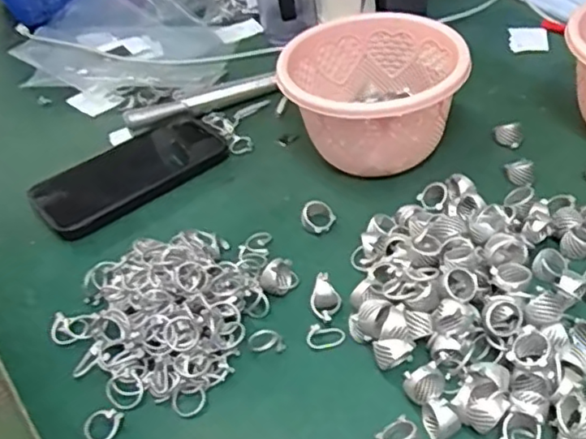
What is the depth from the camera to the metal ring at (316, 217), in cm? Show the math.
Edge pixels: (300, 217), (336, 217)
Physical size across the view ≈ 2.8 cm
Apparent size = 336 - 300 = 36 px
Focal length ≈ 620 px
Depth = focal length * physical size / apparent size = 620 * 2.8 / 36 = 48.2 cm
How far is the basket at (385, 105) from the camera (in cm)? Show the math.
Edge pixels: (275, 72), (470, 72)
Physical size across the view ≈ 16.1 cm
Apparent size = 470 - 275 = 195 px
Depth = focal length * physical size / apparent size = 620 * 16.1 / 195 = 51.2 cm
